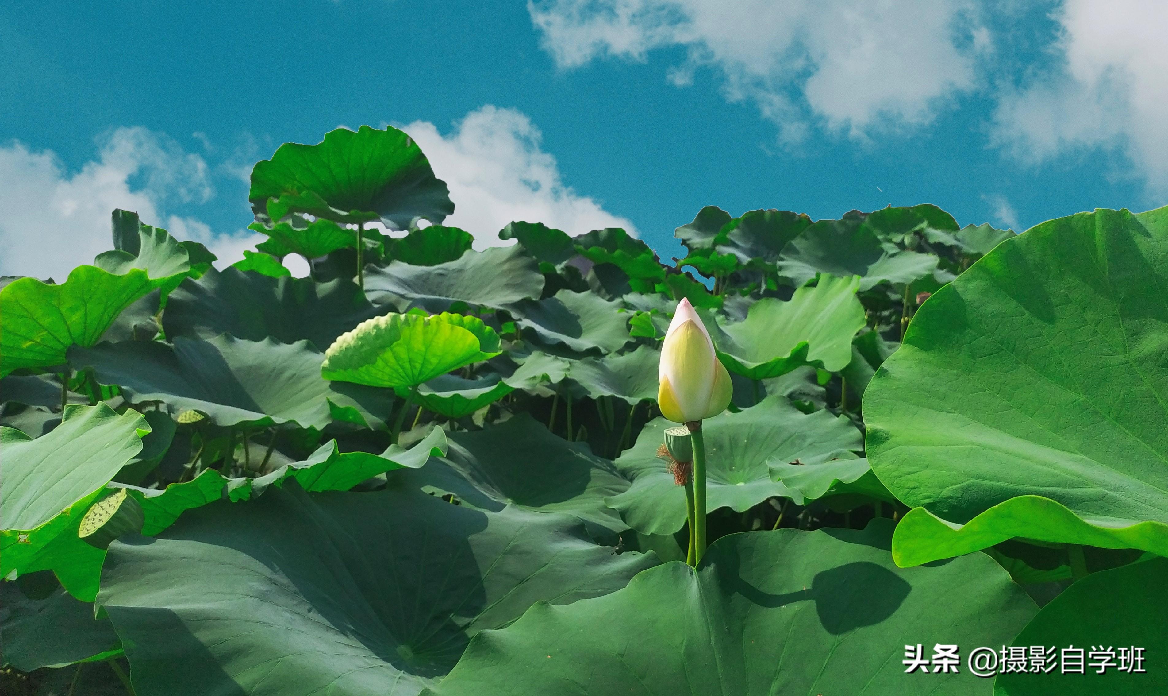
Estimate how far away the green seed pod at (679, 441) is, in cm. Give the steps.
Edge pixels: (681, 425), (681, 461)
True size ≈ 4.4 cm
Size in the image = 461 - 425 = 36 px
Focal length ≈ 800 px
Depth = focal length * true size / size in the image = 800 * 4.4 / 36 = 97.8 cm
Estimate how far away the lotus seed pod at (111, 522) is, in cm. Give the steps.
Edge pixels: (79, 538), (137, 501)
True size ≈ 8.8 cm
Size in the image = sqrt((137 - 79)^2 + (538 - 501)^2) = 69 px
Depth = focal length * true size / size in the image = 800 * 8.8 / 69 = 102.0 cm
